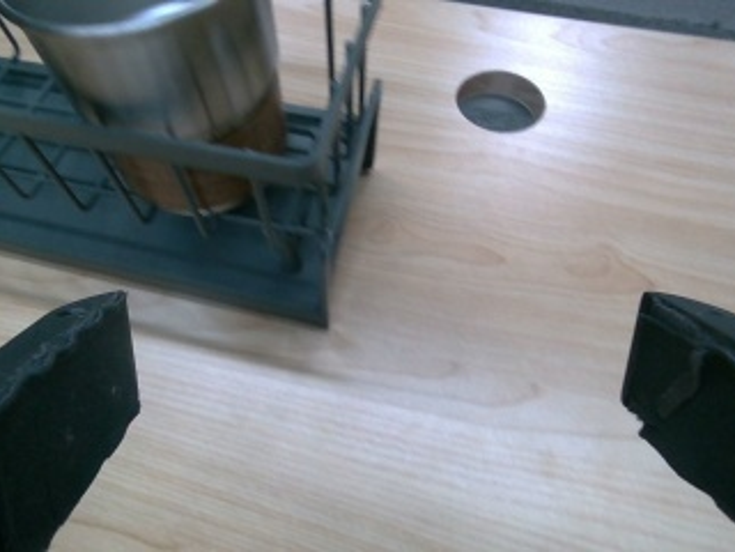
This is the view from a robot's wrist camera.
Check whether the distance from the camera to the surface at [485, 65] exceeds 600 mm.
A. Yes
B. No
B
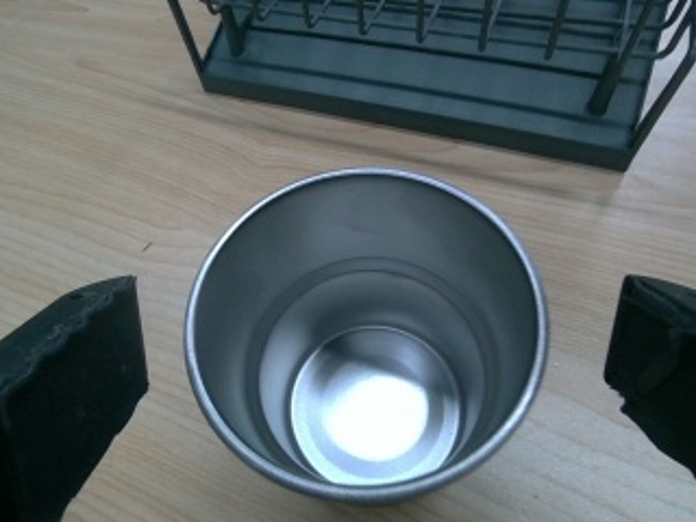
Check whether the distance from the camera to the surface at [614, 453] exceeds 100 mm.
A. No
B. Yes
B
